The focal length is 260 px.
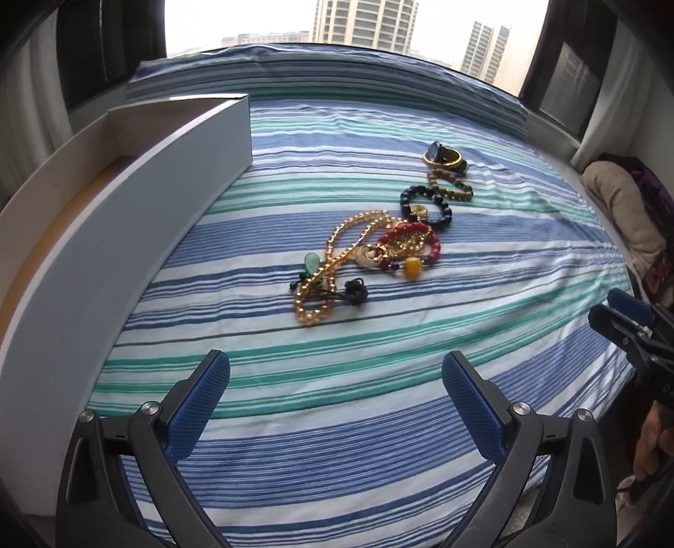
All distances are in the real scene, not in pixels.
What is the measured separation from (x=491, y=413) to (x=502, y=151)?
2.200ft

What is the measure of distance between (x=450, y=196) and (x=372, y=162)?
0.393 ft

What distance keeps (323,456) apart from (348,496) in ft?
0.112

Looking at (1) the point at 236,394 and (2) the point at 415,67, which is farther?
(2) the point at 415,67

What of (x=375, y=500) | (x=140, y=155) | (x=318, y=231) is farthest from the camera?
(x=140, y=155)

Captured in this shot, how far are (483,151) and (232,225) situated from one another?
539mm

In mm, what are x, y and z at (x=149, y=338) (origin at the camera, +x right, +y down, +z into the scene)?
(-150, 48, 168)

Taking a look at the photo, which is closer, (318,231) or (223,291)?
(223,291)

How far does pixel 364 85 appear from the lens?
499mm

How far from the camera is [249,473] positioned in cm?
12.7

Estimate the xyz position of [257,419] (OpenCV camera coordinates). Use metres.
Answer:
(-0.052, 0.093, 0.150)

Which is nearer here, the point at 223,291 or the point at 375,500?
the point at 375,500

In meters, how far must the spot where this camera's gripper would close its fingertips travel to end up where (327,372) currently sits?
0.055

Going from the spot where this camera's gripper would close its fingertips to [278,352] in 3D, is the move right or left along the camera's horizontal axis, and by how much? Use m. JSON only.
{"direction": "left", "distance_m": 0.041}

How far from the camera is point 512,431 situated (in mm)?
56

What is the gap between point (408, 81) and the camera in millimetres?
500

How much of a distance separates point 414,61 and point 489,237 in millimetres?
563

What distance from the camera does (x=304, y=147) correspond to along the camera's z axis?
34.8 centimetres

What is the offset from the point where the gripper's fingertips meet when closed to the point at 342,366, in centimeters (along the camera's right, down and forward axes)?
(0.6, 2.8, 5.0)

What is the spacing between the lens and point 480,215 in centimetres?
30.8

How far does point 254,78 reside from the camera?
1.424 feet

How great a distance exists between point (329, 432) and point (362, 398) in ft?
0.110

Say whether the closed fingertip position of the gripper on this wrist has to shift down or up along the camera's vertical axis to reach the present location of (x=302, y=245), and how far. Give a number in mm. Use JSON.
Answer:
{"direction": "up", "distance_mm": 67}

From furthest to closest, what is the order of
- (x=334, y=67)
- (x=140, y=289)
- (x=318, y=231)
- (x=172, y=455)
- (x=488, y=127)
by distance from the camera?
(x=488, y=127), (x=334, y=67), (x=318, y=231), (x=140, y=289), (x=172, y=455)

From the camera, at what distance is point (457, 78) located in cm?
50.8

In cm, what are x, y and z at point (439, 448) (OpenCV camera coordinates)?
(7.6, 12.2, 14.8)

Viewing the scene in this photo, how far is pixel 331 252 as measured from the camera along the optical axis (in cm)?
23.4
